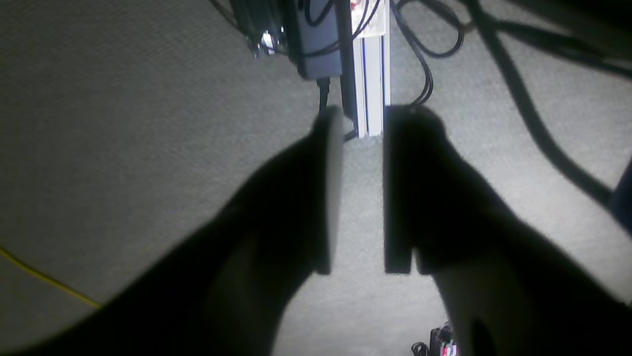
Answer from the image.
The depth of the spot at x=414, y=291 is 106.7 cm.
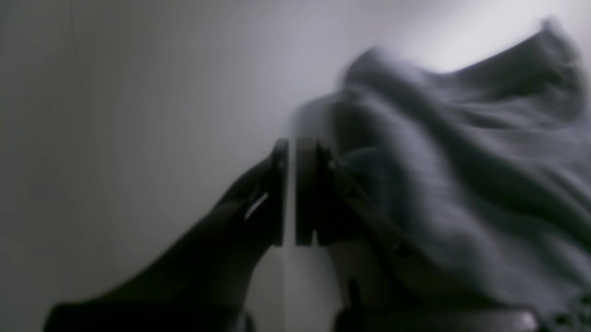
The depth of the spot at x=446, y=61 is 19.5 cm.
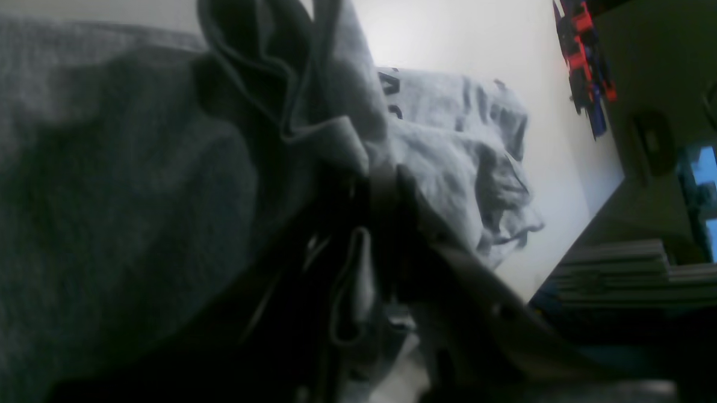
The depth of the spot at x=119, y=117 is 11.7 cm.
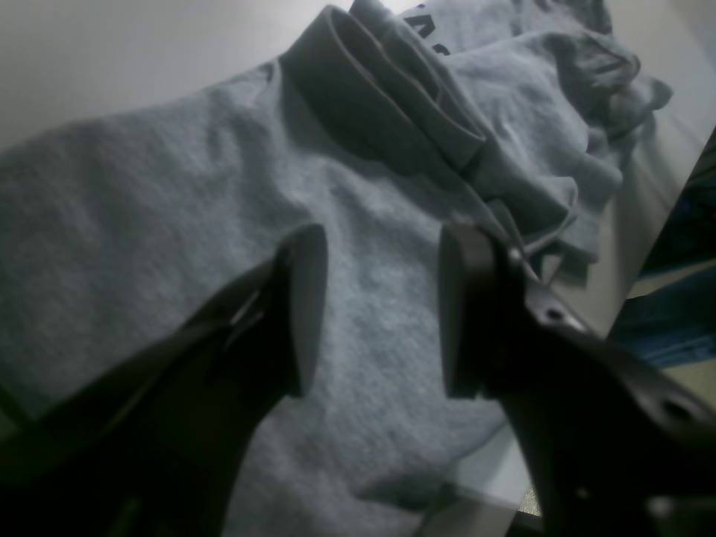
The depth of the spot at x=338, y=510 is 15.1 cm.
